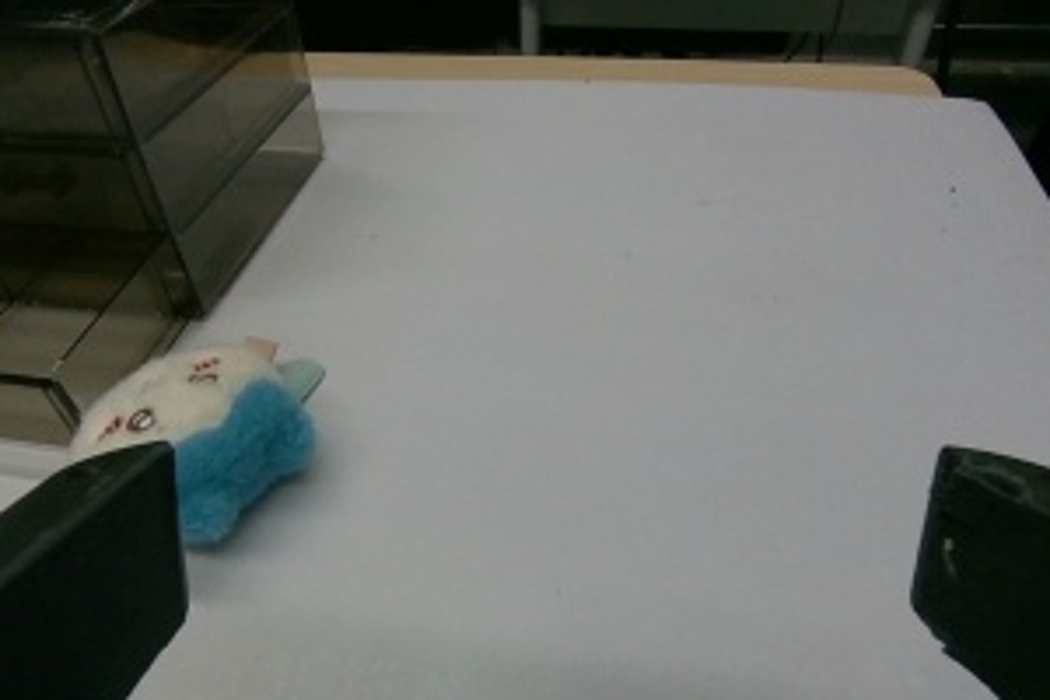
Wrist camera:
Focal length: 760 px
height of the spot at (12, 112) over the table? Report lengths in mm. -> 78 mm
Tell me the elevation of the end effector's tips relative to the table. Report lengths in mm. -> 84 mm
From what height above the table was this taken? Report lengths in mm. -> 169 mm
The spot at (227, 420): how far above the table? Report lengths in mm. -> 32 mm
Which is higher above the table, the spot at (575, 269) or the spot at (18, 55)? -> the spot at (18, 55)
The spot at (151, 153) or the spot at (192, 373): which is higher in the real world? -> the spot at (151, 153)
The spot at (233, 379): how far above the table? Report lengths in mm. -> 32 mm
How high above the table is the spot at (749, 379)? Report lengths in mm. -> 0 mm
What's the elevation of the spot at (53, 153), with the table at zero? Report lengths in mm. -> 65 mm
